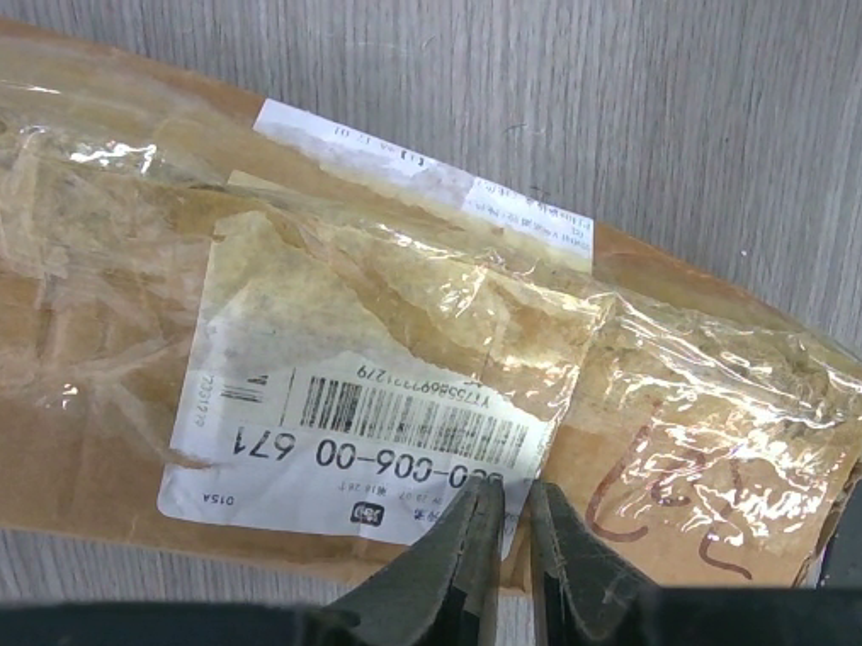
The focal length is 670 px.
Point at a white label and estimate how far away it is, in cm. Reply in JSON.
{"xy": [332, 143], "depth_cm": 13.1}
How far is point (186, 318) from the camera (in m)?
0.12
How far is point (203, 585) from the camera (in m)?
0.21
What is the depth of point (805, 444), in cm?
15.2
